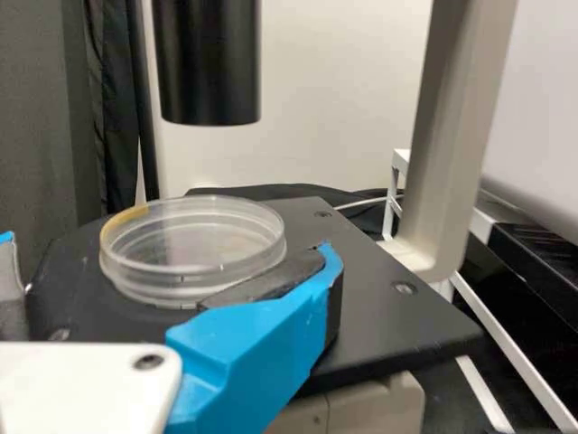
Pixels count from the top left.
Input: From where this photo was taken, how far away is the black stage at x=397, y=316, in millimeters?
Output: 169 millimetres.
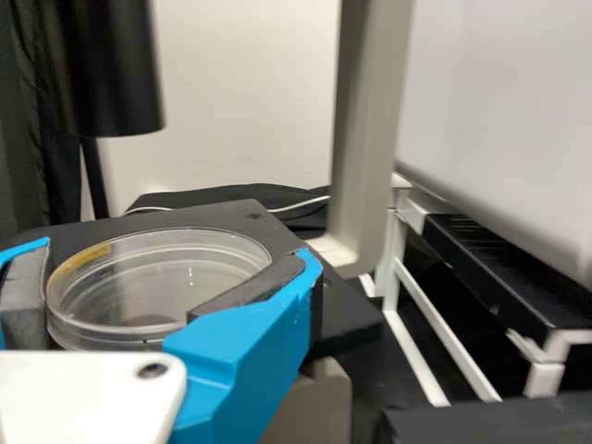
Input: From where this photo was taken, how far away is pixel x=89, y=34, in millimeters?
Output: 151 millimetres.
